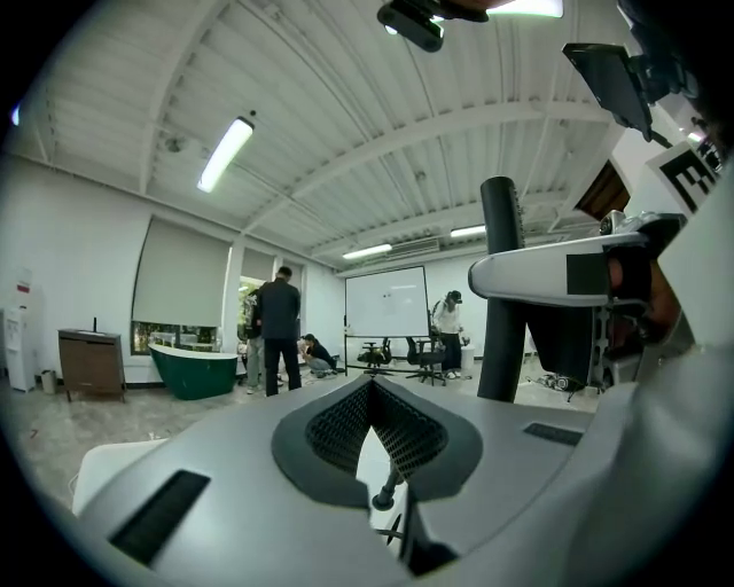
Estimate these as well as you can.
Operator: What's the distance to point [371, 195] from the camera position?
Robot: 94.9 inches.
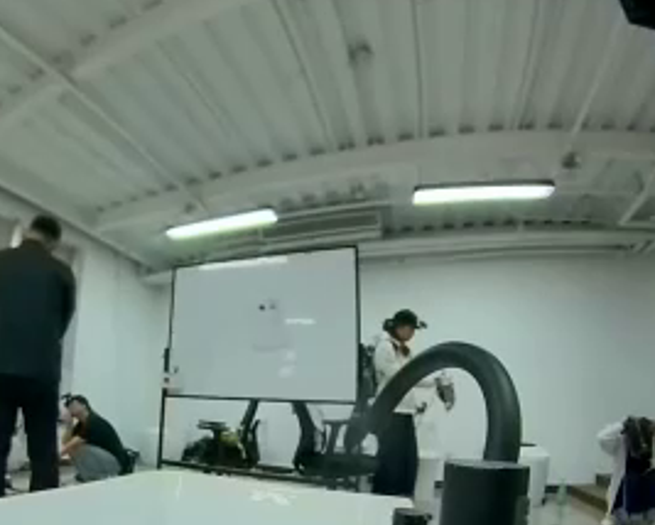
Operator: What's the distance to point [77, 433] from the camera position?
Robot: 88.1 inches.
